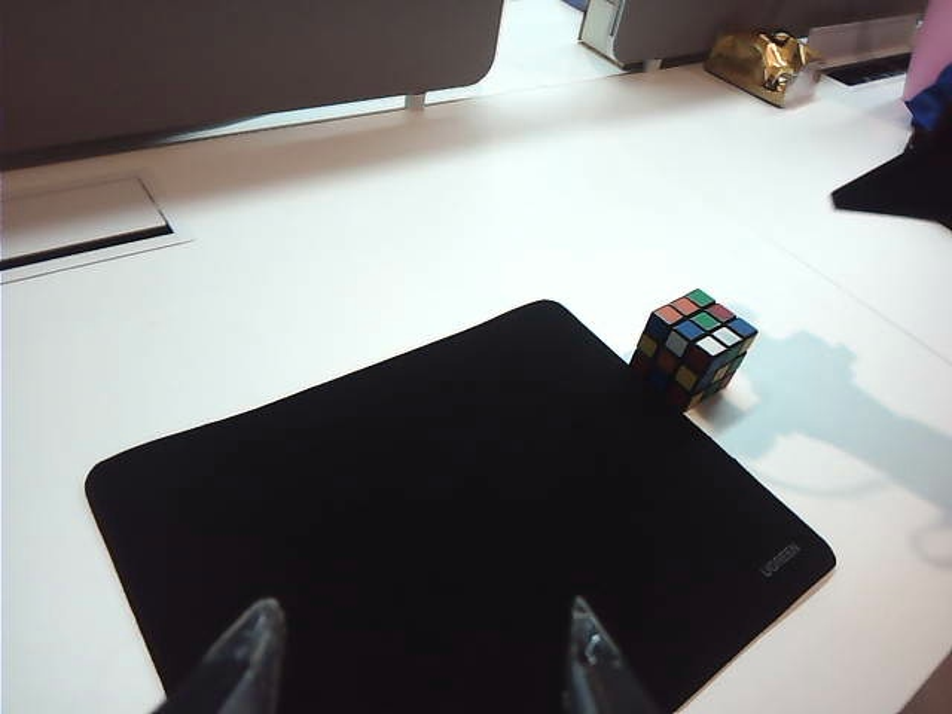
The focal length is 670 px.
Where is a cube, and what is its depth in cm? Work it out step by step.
Position in the image: (692, 348)
Endpoints: (659, 390), (720, 305)
Size in the image = √((720 − 659)² + (390 − 305)²) = 105 px
Real size ≈ 7.7 cm
Distance = focal length × real size / size in the image = 670 × 7.7 / 105 = 49.1 cm
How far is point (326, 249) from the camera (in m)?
0.58
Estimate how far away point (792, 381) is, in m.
0.55
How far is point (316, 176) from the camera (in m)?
0.65
